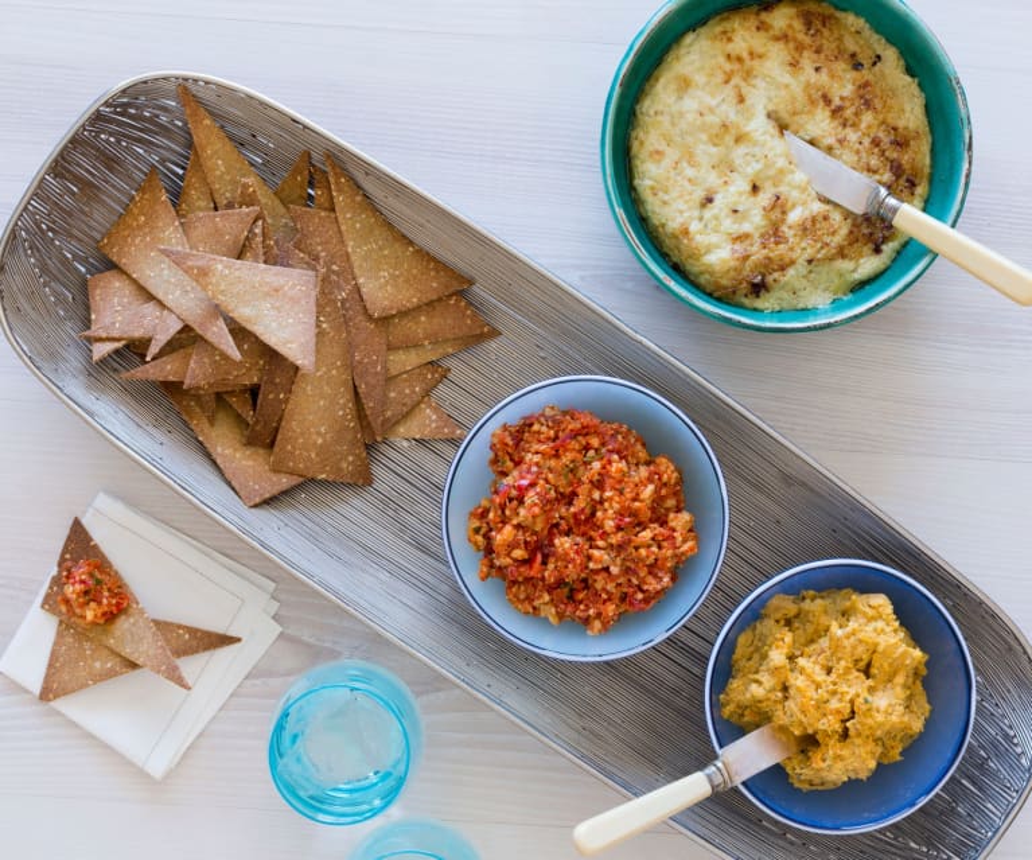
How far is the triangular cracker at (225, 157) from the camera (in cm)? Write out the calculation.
Opposite edges: (178, 96), (293, 235)
True span across the line of sight ≈ 9.1 cm
Span in pixels = √((293 − 178)² + (235 − 96)²) = 180 px
Focal length ≈ 1440 px
Depth = focal length × true span ÷ span in pixels = 1440 × 9.1 ÷ 180 = 72.8 cm
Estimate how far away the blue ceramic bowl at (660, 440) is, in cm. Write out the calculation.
Opposite edges: (440, 518), (729, 518)
True span across the line of sight ≈ 14.1 cm
Span in pixels = 729 − 440 = 289 px
Depth = focal length × true span ÷ span in pixels = 1440 × 14.1 ÷ 289 = 70.3 cm
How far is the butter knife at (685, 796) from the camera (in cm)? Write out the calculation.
Opposite edges: (577, 847), (789, 735)
True span across the line of sight ≈ 10.6 cm
Span in pixels = √((789 − 577)² + (847 − 735)²) = 240 px
Depth = focal length × true span ÷ span in pixels = 1440 × 10.6 ÷ 240 = 63.6 cm
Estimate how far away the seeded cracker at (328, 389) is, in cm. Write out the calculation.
Opposite edges: (320, 281), (356, 485)
True span across the line of sight ≈ 10.4 cm
Span in pixels = √((356 − 320)² + (485 − 281)²) = 207 px
Depth = focal length × true span ÷ span in pixels = 1440 × 10.4 ÷ 207 = 72.3 cm
